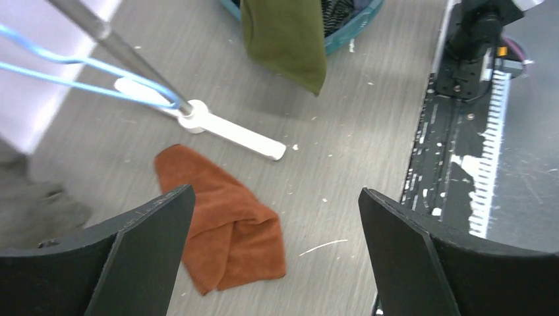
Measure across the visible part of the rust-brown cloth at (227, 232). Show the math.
Actual span ≈ 22.2 cm
Opposite edges: (206, 158), (243, 284)
Span in the image = √((243 − 206)² + (284 − 158)²) = 131 px
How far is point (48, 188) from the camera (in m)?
0.322
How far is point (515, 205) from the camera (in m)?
0.435
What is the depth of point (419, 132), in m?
0.490
